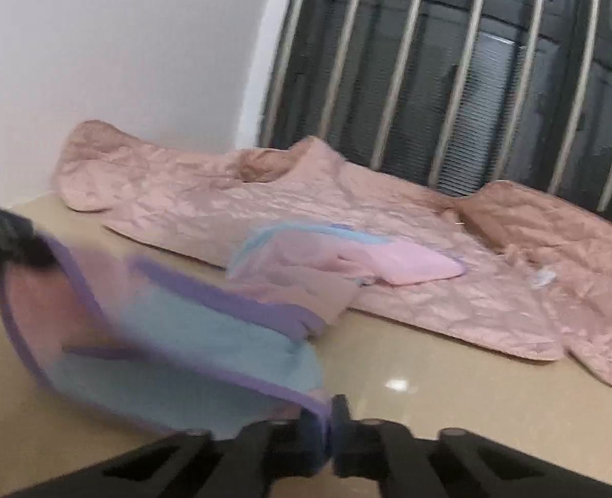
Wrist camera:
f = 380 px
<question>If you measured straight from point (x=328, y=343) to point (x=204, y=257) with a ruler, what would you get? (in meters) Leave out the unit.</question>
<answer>0.149</answer>
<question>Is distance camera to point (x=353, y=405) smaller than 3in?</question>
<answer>No.</answer>
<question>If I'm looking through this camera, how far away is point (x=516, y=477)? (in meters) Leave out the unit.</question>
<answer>0.060</answer>
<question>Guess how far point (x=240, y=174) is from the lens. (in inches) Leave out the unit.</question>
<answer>27.4</answer>
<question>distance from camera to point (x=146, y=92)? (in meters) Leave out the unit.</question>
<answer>0.646</answer>
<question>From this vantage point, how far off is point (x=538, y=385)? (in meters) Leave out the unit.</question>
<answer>0.253</answer>
